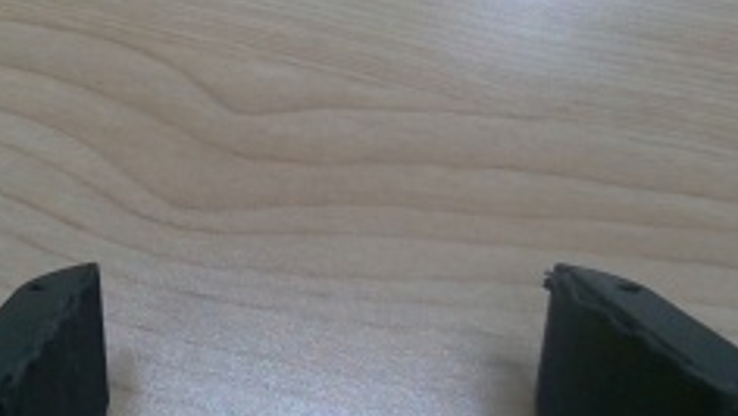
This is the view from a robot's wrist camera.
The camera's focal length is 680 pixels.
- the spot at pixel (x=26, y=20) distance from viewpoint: 146 mm
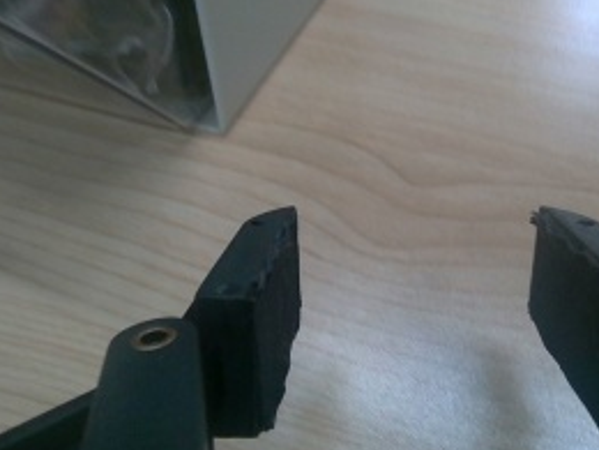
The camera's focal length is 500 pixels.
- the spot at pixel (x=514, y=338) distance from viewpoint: 127 mm
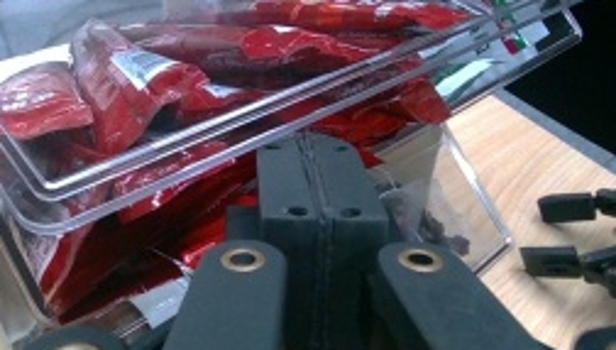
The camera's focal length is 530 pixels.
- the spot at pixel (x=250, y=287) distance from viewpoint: 70 mm
